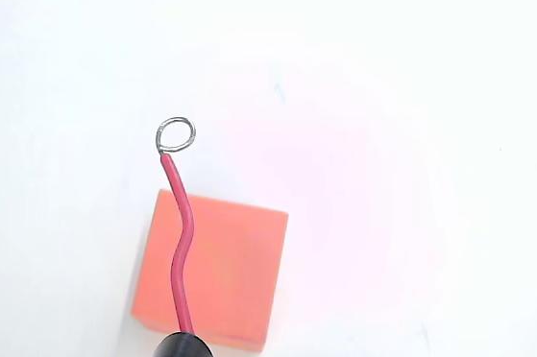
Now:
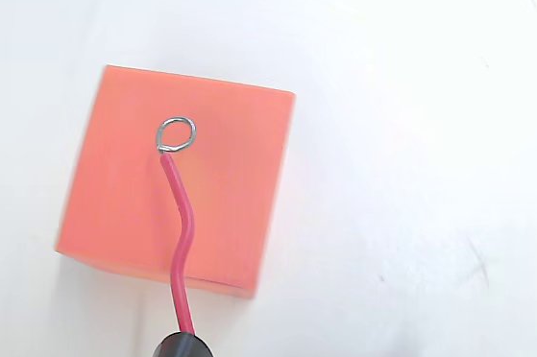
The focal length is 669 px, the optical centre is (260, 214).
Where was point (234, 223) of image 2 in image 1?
[247, 298]
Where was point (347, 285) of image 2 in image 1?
[323, 342]
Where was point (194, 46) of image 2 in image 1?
[214, 167]
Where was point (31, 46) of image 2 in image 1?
[90, 160]
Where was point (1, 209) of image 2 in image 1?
[71, 283]
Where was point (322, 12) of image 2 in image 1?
[309, 141]
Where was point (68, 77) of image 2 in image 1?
[120, 186]
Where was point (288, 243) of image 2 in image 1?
[282, 312]
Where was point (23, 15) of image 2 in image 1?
[82, 134]
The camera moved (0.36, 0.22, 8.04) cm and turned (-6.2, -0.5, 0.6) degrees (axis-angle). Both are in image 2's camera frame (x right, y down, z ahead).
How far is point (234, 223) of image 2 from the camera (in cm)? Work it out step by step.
Match in image 1: (247, 298)
Lens distortion: small
With the camera's turn undone = (247, 298) rotated by (6.2, 0.5, -0.6) degrees = (253, 225)
Parallax in x = 253 - 234 = 19 px
Pixels from centre = 253 - 260 = -7 px
Depth = (focal length × move right - pixels from centre × move ahead) / parallax = (669 × 0.36 - (-7) × 8.04) / 19 = (240.84 - (-56.28)) / 19 = 297.12 / 19 = 15.6 cm
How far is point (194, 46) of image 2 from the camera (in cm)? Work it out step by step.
Match in image 1: (214, 167)
Lens distortion: too large to triangulate
Depth by eye ≈ 20.8 cm
